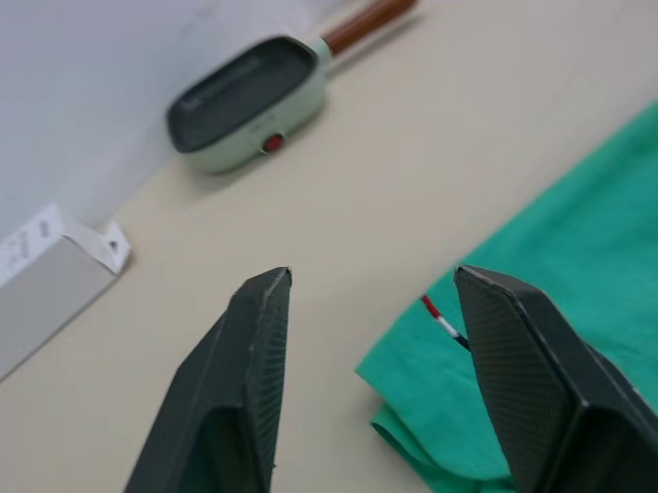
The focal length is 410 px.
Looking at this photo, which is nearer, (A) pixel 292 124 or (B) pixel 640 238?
(B) pixel 640 238

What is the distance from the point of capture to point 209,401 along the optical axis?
0.057 m

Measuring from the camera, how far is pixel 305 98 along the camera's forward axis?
15.52 inches

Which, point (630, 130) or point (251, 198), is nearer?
point (630, 130)

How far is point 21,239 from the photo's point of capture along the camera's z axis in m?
0.398

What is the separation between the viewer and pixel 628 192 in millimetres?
210

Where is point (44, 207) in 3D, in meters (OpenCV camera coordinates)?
(-0.320, -0.042, 0.451)

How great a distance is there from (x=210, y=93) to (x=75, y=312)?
286 mm

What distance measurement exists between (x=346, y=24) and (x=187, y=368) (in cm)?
46.1

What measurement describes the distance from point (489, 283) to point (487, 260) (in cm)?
14.5

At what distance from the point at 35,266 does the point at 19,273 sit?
0.014 meters

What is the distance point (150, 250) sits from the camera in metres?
0.411

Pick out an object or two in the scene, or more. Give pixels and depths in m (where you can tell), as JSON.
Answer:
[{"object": "shorts", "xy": [535, 268], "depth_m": 0.206}, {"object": "table", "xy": [339, 196]}, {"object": "pan", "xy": [253, 103]}]

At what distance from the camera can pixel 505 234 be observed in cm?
22.2

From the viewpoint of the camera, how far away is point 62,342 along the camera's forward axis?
14.72 inches

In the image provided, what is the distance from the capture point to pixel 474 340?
92 millimetres

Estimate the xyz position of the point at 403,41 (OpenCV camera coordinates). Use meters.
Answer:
(0.085, -0.231, 0.457)

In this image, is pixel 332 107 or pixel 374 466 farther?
pixel 332 107
